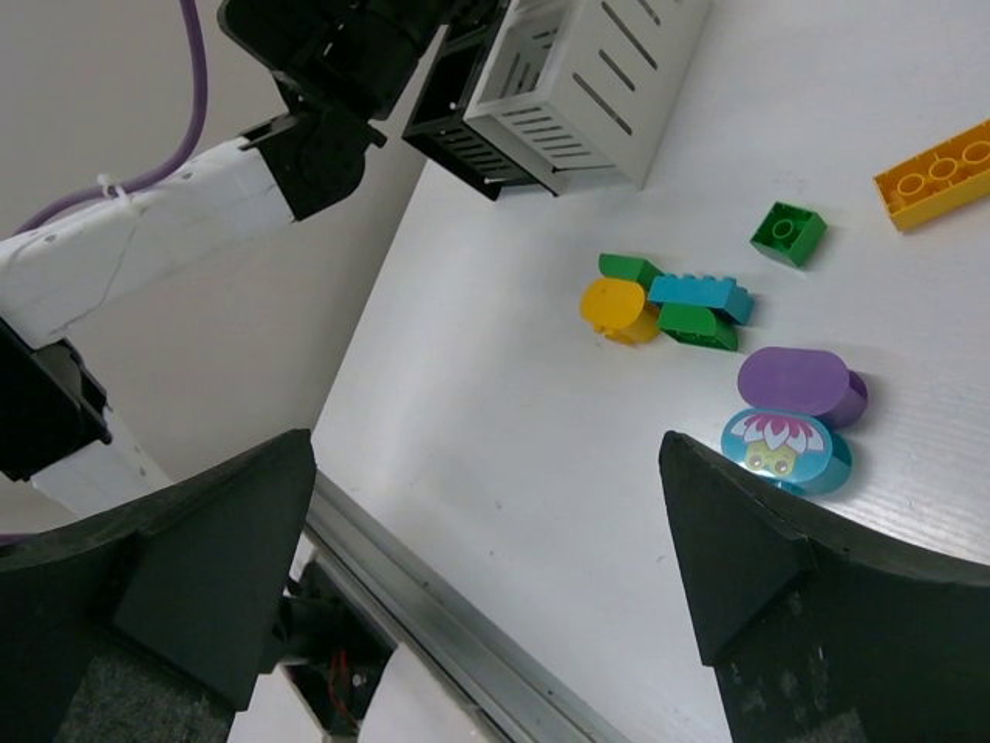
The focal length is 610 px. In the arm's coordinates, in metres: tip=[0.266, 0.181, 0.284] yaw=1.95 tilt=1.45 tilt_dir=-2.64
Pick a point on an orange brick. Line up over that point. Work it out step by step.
Orange brick: pixel (941, 171)
Going straight down, the gripper lands at: (863, 589)
Error right in the image ≈ 0.104 m
Error up in the image ≈ 0.208 m
Image right, in the arm's axes = (cos(yaw), sin(yaw)) = (cos(1.95), sin(1.95)) = (-0.370, 0.929)
Image up, in the arm's axes = (-sin(yaw), cos(yaw)) = (-0.929, -0.370)
Move = error right × image right + error up × image up = 0.104 × (-0.370, 0.929) + 0.208 × (-0.929, -0.370) = (-0.232, 0.020) m
Target = tip + move = (0.266, 0.181) + (-0.232, 0.020) = (0.034, 0.201) m
Length of the move = √((-0.232)² + 0.020²) = 0.233 m
Lined up before moving (within 0.02 m)? 0.233 ≥ 0.02, so no
